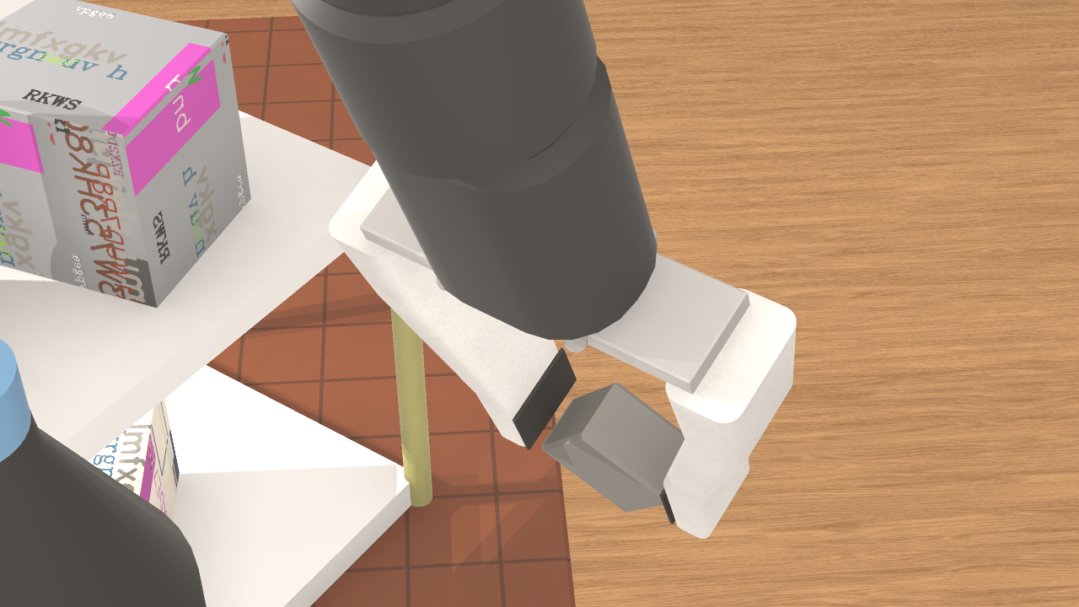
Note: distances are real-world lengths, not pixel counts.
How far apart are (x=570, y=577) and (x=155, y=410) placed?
0.187 metres

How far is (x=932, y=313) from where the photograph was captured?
2.252 m

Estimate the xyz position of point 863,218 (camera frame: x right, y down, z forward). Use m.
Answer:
(0.452, -0.118, 2.404)

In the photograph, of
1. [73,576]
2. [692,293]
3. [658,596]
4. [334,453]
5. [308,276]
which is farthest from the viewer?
[658,596]

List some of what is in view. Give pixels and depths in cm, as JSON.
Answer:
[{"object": "block", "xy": [616, 446], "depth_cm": 43.9}]

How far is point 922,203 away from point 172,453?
1.839m

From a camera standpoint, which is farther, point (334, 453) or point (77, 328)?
point (334, 453)

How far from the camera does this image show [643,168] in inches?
98.28

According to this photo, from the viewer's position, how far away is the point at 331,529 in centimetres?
73.1

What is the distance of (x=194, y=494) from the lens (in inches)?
29.41

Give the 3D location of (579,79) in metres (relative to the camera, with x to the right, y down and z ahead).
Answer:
(0.007, -0.040, 0.305)

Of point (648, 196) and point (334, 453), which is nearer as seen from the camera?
point (334, 453)

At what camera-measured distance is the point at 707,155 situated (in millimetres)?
2519

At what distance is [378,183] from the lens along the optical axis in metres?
0.402

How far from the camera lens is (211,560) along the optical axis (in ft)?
2.358

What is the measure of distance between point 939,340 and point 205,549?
162.7cm

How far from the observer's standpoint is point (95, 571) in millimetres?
394

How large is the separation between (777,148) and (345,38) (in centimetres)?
229.3
